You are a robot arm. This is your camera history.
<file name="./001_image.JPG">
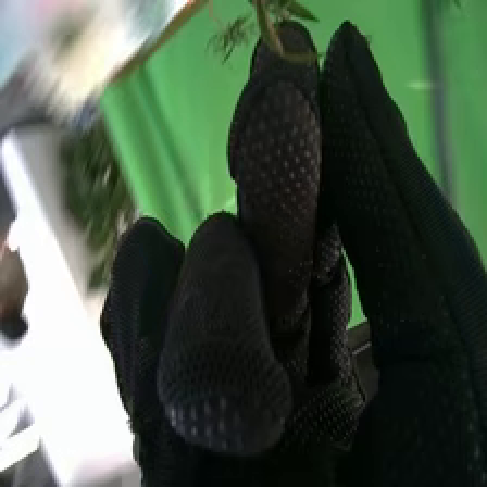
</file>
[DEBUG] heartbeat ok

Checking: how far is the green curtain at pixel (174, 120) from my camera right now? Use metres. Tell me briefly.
The green curtain at pixel (174, 120) lies at roughly 1.29 metres from the camera.
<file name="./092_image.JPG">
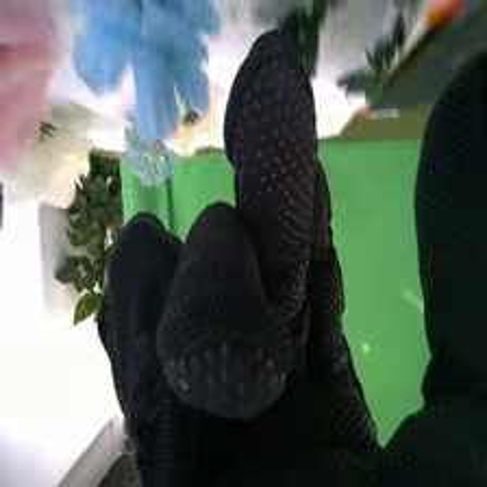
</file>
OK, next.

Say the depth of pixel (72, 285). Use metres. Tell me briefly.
Pixel (72, 285) is at a depth of 2.66 metres.
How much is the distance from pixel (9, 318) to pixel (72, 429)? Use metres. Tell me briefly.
The real-world distance between pixel (9, 318) and pixel (72, 429) is approximately 0.88 metres.
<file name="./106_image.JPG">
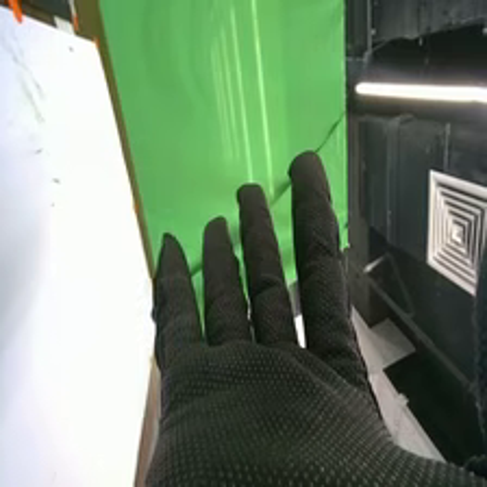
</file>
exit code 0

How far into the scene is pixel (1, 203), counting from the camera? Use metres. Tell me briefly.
Pixel (1, 203) appears at a camera distance of 0.18 metres.
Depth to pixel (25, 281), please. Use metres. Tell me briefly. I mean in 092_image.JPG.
The distance from the camera to pixel (25, 281) is 2.44 metres.
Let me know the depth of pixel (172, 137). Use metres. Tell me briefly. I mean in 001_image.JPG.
Pixel (172, 137) sits 1.32 metres from the camera.
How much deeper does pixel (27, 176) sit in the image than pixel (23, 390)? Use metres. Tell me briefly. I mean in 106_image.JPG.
The depth gap between pixel (23, 390) and the farther pixel (27, 176) is 0.03 metres.
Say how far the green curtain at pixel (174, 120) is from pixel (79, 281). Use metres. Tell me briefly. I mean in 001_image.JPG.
The green curtain at pixel (174, 120) and pixel (79, 281) are 2.11 metres apart.
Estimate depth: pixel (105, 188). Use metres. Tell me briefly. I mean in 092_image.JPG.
Seen from the camera, pixel (105, 188) lies at a depth of 2.70 metres.
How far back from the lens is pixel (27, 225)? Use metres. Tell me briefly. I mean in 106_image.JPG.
Pixel (27, 225) sits 0.20 metres from the camera.
